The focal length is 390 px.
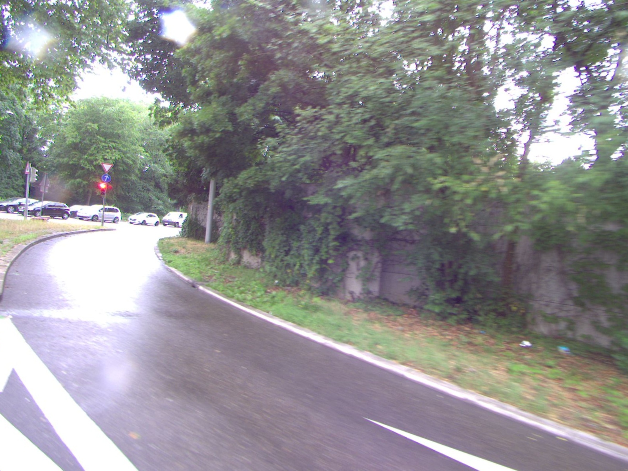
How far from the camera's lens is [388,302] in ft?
34.2

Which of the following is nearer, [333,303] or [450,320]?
[450,320]

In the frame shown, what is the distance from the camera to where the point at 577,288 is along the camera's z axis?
7673 mm

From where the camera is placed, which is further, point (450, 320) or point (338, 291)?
point (338, 291)

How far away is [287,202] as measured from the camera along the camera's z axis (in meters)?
11.3

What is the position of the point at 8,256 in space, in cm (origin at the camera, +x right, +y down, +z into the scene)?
(-766, 52, 1010)

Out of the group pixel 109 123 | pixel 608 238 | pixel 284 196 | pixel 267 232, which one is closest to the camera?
pixel 608 238

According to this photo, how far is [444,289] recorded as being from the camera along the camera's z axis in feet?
28.7

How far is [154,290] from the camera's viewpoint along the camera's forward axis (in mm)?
9437

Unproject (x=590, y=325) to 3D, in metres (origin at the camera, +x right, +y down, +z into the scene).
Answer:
(5.61, 1.76, 7.53)

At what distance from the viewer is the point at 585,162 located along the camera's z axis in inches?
170

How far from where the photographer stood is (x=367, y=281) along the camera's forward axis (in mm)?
10036

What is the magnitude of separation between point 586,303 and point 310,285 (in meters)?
6.38

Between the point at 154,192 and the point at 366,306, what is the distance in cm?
6496

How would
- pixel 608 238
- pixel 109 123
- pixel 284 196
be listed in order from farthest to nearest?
pixel 109 123 → pixel 284 196 → pixel 608 238

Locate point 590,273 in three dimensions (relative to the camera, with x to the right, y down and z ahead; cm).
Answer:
(559, 74, 755)

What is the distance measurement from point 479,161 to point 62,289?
7.81m

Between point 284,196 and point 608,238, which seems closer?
point 608,238

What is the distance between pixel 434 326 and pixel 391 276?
133 inches

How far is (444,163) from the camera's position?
569 cm

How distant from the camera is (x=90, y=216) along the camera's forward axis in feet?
127

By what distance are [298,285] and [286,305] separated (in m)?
2.16

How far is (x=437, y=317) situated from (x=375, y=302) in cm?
202
